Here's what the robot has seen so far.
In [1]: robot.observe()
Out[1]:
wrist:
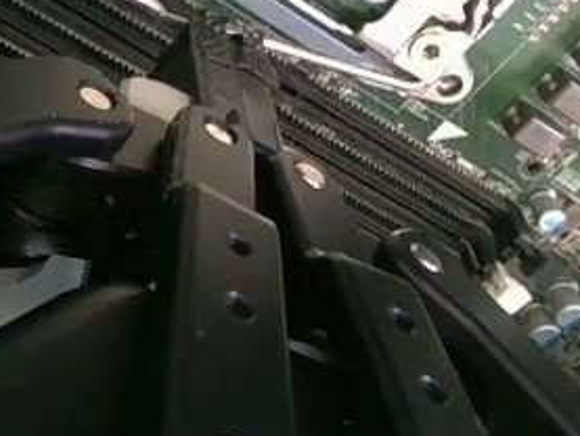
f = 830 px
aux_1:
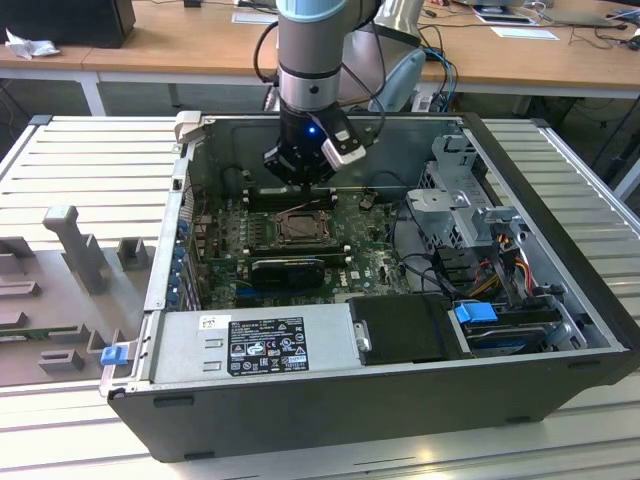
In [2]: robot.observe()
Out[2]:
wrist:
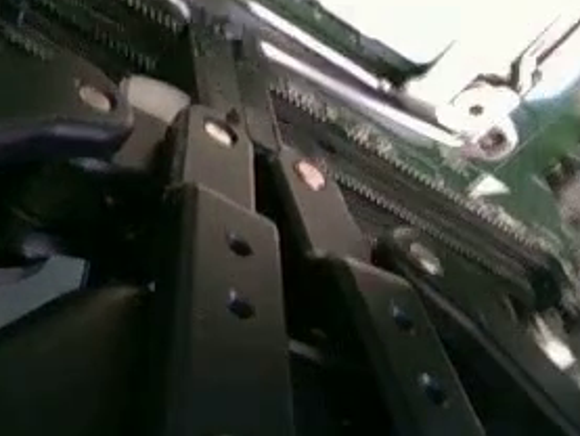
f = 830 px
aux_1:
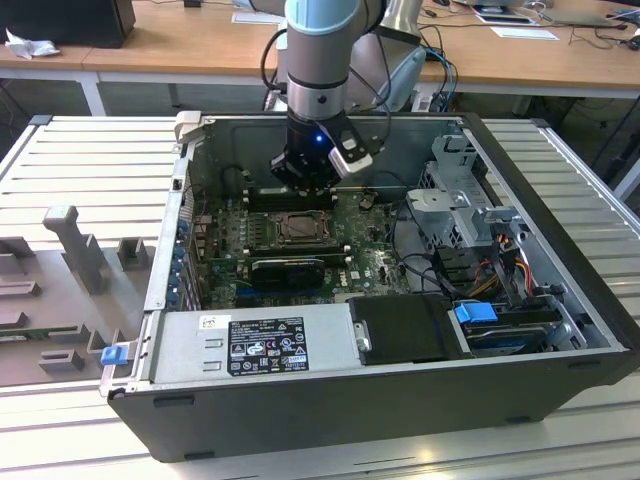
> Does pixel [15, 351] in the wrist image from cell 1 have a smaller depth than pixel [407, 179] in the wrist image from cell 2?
Yes
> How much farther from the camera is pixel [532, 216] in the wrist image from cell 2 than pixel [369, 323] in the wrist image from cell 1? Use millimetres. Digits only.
102
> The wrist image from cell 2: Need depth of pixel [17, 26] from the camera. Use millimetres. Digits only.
149
